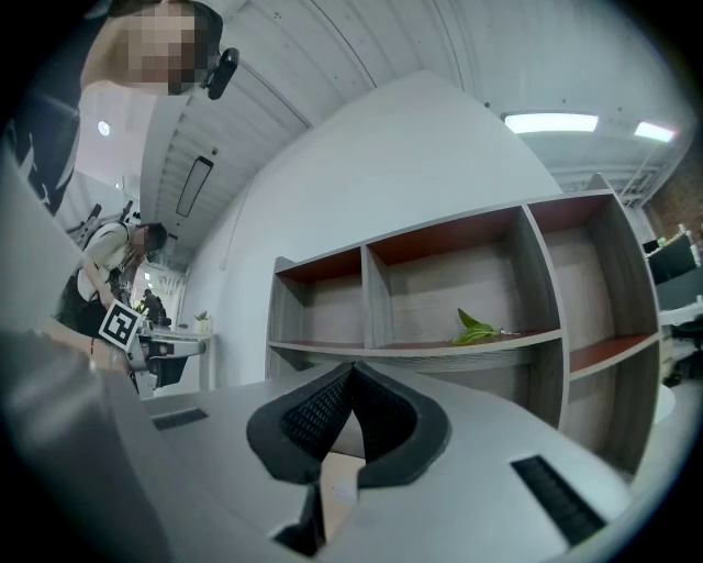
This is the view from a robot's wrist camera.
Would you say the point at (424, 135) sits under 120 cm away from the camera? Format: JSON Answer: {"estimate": true}
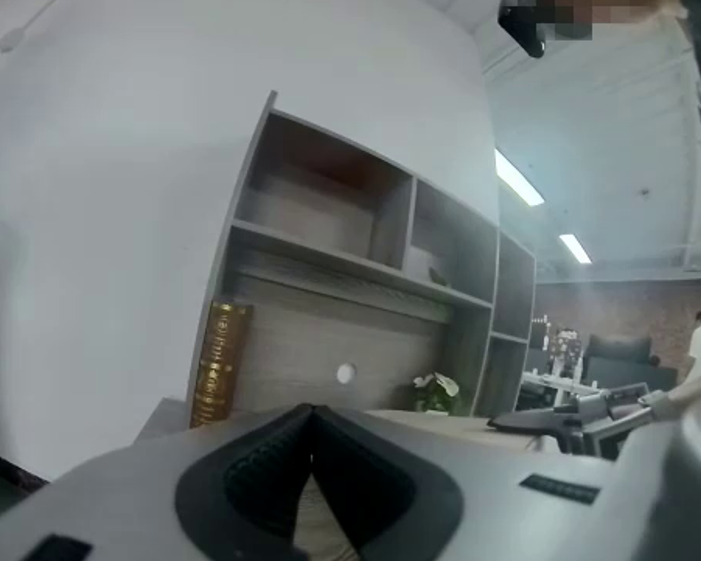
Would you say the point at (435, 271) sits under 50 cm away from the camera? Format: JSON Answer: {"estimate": false}
